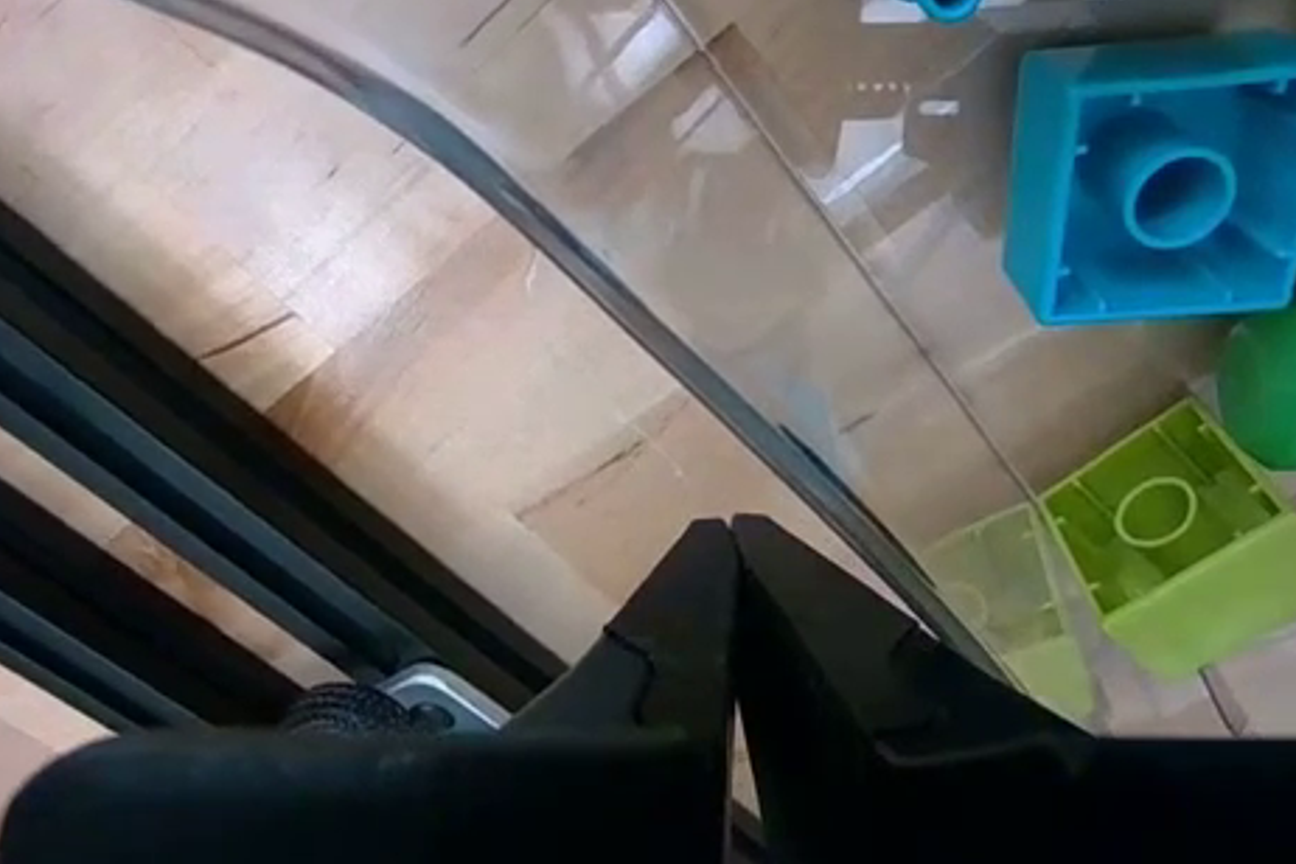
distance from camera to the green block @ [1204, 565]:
150 mm
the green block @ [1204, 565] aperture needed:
34 mm
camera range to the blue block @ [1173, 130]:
120 mm
